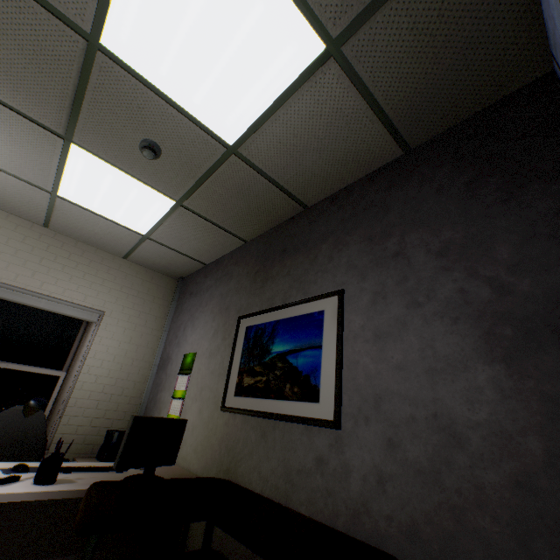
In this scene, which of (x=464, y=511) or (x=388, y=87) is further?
(x=388, y=87)

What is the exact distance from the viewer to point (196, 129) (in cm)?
212

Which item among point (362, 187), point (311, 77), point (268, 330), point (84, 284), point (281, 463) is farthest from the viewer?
point (84, 284)

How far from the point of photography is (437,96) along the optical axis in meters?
1.72

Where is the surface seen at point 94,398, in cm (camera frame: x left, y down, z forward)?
(244, 155, 367)

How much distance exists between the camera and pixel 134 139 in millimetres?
2277

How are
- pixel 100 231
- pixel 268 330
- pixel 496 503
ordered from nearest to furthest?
pixel 496 503 → pixel 268 330 → pixel 100 231

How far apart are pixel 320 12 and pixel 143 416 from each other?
2794mm

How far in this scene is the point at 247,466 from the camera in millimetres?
2062

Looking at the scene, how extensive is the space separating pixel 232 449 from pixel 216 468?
0.79 feet

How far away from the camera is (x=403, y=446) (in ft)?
4.48

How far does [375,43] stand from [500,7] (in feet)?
1.84

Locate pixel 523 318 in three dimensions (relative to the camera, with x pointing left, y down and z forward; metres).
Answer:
(-1.06, 0.17, 1.21)

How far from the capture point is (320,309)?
2.11 m

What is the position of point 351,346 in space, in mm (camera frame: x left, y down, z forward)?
(-458, 425, 1800)

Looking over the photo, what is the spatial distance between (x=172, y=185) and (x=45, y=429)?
109 inches

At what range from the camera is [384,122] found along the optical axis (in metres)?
1.92

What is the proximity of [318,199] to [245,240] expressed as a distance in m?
1.16

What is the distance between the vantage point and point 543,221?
50.9 inches

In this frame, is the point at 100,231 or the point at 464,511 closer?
the point at 464,511

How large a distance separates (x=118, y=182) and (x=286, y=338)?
2.24 meters

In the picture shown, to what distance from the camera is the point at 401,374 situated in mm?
1505

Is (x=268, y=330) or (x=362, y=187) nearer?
(x=362, y=187)
